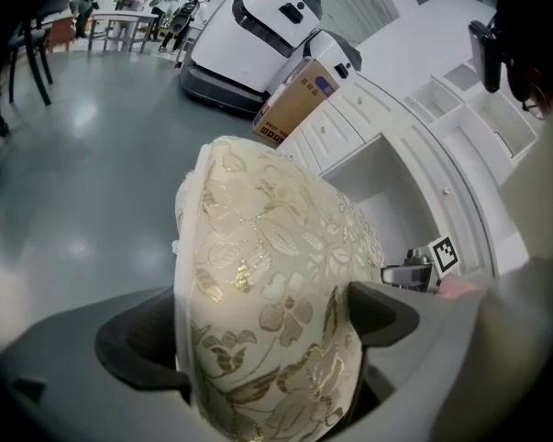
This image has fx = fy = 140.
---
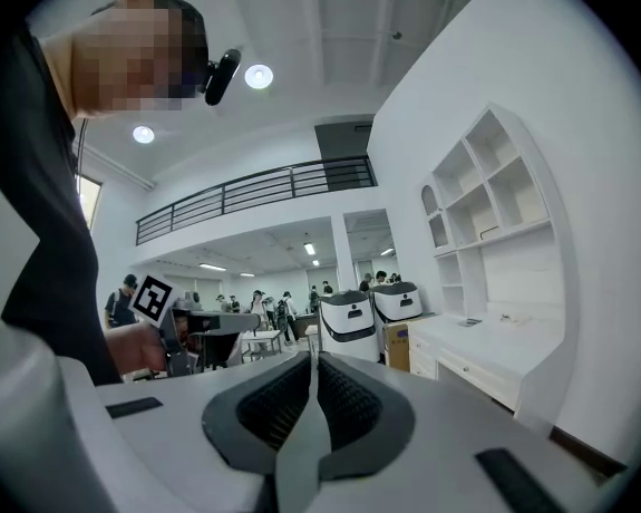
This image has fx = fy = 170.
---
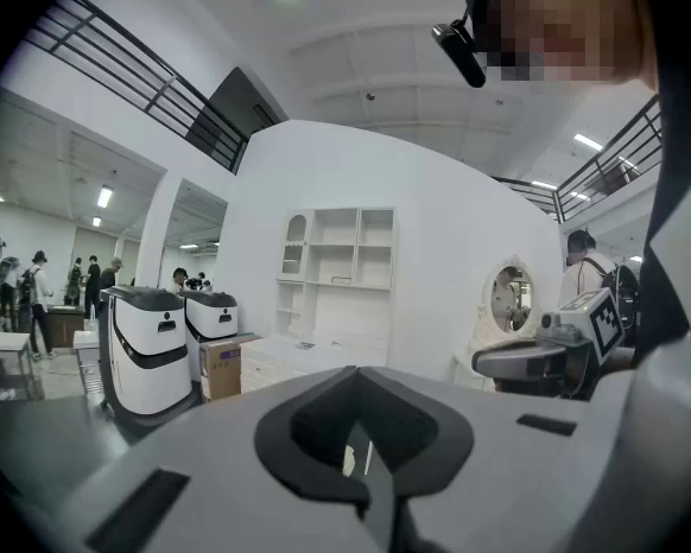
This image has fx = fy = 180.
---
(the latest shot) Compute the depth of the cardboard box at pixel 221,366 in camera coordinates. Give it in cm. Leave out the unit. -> 123.0
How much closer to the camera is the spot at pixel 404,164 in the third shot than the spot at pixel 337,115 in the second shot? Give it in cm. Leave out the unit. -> 169.1
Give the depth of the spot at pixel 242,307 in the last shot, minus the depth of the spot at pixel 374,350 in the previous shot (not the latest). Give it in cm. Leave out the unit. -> 31.2
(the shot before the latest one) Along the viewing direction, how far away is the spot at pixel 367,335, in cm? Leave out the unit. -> 165.9
